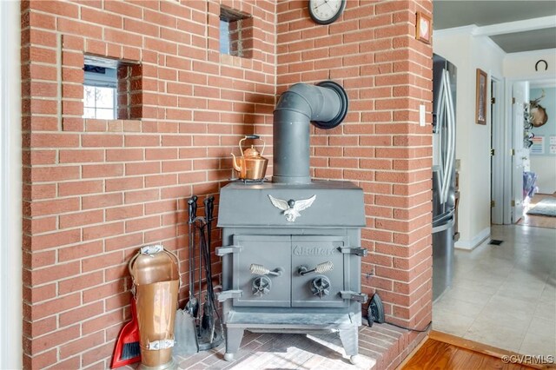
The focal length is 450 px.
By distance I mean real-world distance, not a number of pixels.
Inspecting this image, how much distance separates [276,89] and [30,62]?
1467mm

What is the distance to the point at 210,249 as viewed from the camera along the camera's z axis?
7.93 ft

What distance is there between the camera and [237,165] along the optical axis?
2.26 meters

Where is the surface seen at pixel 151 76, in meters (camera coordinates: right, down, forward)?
(-0.58, -0.50, 2.08)

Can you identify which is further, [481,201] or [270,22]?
[481,201]

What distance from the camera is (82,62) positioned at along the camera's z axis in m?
1.81

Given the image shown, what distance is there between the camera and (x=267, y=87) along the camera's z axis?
8.99 ft

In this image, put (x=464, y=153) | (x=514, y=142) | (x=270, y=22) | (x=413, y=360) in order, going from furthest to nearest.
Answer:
1. (x=514, y=142)
2. (x=464, y=153)
3. (x=270, y=22)
4. (x=413, y=360)

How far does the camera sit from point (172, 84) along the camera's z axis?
217cm

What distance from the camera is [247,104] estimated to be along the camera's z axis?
2604 millimetres

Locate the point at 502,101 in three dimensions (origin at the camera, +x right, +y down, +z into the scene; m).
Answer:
(3.04, -1.13, 6.13)

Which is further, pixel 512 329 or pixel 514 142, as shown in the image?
pixel 514 142

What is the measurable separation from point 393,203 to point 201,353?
1216 mm

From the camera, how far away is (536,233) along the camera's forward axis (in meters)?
5.66

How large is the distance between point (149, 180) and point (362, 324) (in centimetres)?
133

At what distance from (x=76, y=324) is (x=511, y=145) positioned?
20.1 ft

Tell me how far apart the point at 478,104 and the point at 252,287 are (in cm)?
408

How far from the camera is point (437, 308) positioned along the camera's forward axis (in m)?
3.10

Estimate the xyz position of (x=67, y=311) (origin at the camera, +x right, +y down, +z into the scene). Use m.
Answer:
(-0.84, 0.50, 1.80)

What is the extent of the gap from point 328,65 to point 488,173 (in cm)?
392

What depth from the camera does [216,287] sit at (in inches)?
99.2

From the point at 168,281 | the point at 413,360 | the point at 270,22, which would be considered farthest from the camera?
the point at 270,22
